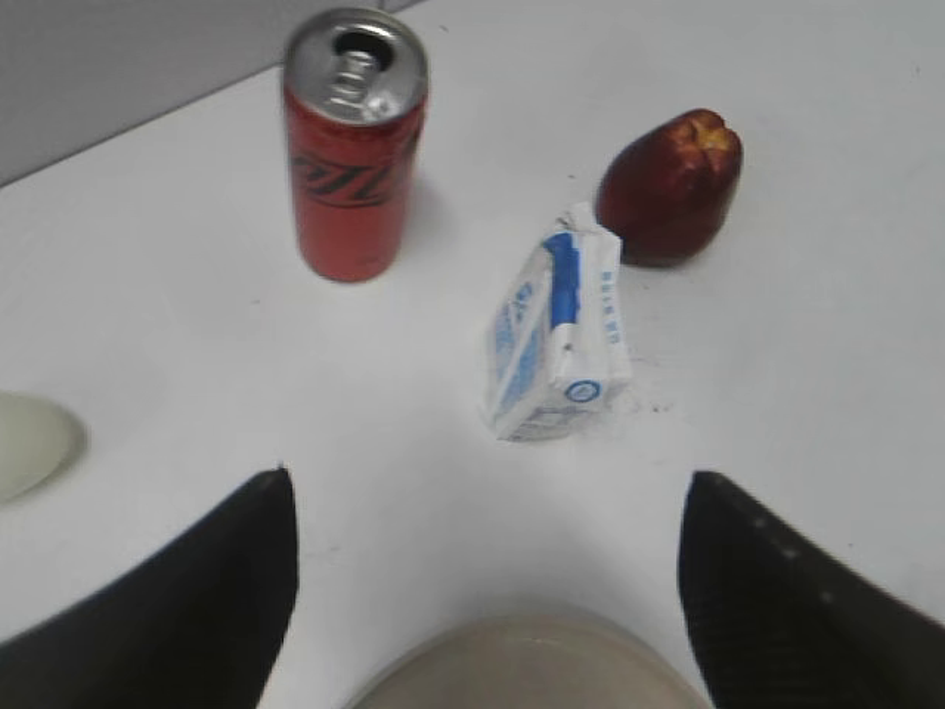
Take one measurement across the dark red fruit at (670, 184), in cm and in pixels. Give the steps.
True size ≈ 6.8 cm
Endpoints: (639, 137), (709, 242)
Size in pixels = sqrt((709 - 639)^2 + (242 - 137)^2) = 126 px
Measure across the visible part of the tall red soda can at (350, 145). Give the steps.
True size ≈ 5.3 cm
Endpoints: (287, 145), (418, 145)
Size in pixels = 418 - 287 = 131 px
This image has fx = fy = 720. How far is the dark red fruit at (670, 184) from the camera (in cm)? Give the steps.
Depth = focal length * true size / size in pixels = 720 * 6.8 / 126 = 38.9 cm
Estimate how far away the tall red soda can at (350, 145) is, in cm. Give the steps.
Depth = focal length * true size / size in pixels = 720 * 5.3 / 131 = 29.1 cm
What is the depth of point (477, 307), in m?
0.40
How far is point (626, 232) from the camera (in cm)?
40.3
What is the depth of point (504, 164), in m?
0.44
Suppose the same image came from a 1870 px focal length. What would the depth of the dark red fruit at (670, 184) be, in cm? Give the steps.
Depth = focal length * true size / size in pixels = 1870 * 6.8 / 126 = 100.9 cm
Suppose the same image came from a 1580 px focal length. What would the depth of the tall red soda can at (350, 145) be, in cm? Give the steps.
Depth = focal length * true size / size in pixels = 1580 * 5.3 / 131 = 63.9 cm
